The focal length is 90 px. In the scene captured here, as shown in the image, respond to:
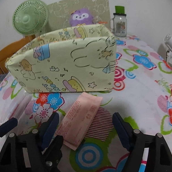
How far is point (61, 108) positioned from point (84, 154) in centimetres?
8.6

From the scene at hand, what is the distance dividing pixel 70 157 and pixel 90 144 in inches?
1.36

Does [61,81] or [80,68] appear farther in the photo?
[61,81]

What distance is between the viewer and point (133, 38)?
0.376 m

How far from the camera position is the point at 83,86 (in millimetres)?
143

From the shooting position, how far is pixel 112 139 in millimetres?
98

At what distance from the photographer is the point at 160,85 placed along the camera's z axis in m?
0.146

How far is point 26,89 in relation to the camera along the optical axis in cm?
16.1

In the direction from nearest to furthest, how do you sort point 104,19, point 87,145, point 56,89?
1. point 87,145
2. point 56,89
3. point 104,19

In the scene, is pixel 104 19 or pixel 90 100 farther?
pixel 104 19

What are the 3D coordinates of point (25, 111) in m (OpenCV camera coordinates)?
(-0.130, 0.052, 0.148)

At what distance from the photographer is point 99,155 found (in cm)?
8.5

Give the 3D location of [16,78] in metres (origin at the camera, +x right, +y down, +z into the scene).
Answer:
(-0.139, -0.017, 0.133)

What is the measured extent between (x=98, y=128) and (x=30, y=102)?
150 millimetres

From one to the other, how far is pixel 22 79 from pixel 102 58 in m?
0.147

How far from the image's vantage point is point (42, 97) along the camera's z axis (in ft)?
0.549

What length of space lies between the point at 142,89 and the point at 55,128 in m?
0.165

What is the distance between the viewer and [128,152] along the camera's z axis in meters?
0.080

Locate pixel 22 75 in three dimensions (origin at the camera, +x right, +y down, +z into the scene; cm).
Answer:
(-11.7, -2.1, 12.9)

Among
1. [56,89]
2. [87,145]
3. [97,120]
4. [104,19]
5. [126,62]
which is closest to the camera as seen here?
[87,145]

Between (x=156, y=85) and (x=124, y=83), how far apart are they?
81 mm

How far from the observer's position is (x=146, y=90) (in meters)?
0.145

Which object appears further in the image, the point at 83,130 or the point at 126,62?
the point at 126,62
